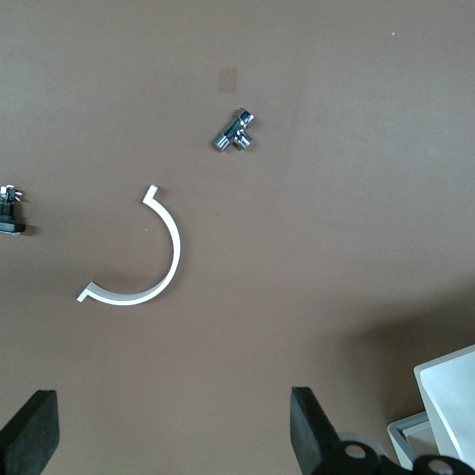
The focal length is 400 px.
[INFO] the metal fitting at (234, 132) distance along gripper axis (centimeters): 36.5
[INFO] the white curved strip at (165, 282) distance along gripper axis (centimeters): 39.5
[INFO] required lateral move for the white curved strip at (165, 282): left
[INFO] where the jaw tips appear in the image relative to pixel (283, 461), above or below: above
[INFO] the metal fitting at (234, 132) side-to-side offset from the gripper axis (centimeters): 5.2 right
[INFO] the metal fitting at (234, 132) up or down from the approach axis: up
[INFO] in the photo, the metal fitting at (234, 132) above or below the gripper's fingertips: above
